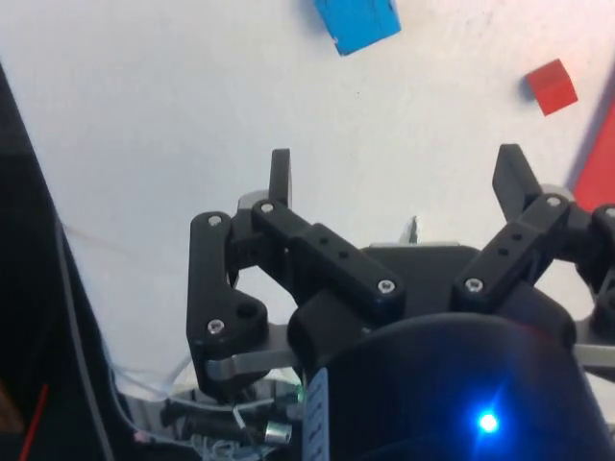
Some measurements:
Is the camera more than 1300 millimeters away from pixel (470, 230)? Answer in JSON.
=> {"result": false}
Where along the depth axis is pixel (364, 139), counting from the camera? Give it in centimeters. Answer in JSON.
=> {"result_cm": 55.2}
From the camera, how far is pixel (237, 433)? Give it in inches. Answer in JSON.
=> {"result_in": 35.5}
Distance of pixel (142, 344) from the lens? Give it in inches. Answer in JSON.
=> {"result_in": 31.0}
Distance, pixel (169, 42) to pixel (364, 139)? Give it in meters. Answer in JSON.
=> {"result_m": 0.193}
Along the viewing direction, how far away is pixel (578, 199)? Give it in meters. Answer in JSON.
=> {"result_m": 0.596}
